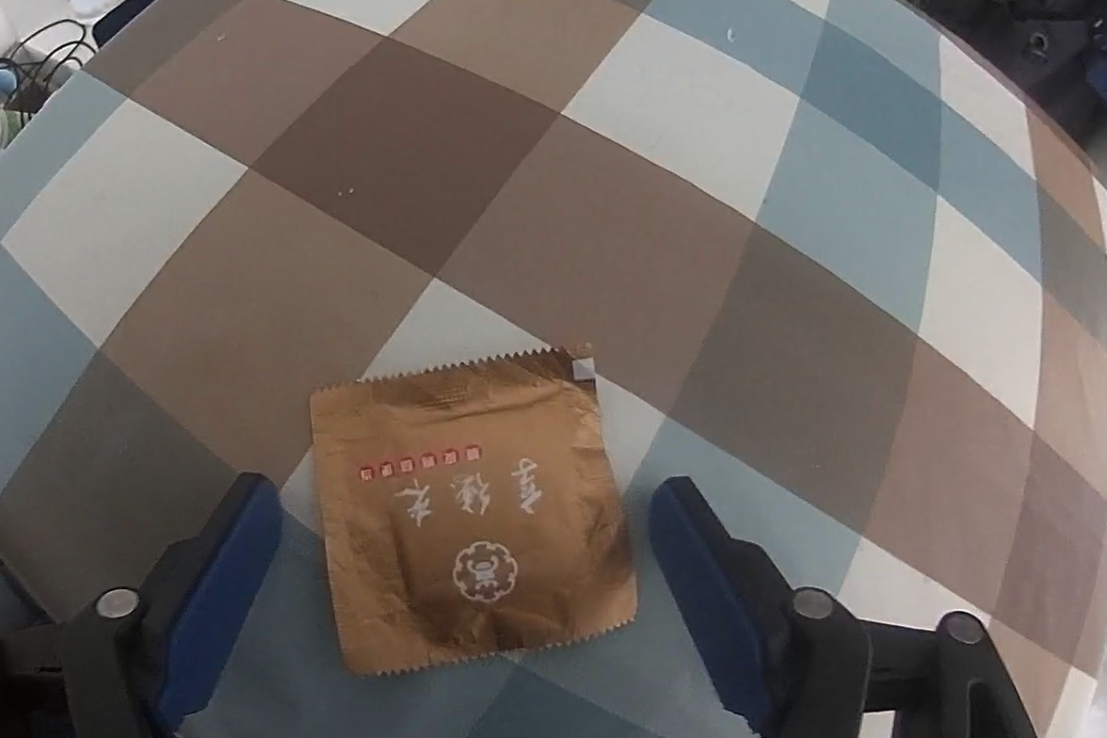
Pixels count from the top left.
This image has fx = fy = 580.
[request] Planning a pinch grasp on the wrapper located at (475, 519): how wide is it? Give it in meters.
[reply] about 0.063 m
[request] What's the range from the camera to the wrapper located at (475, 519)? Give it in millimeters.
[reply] about 113 mm
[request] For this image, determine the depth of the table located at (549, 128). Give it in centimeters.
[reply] about 15.5 cm
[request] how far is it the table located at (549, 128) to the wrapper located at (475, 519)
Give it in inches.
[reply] about 4.1 in
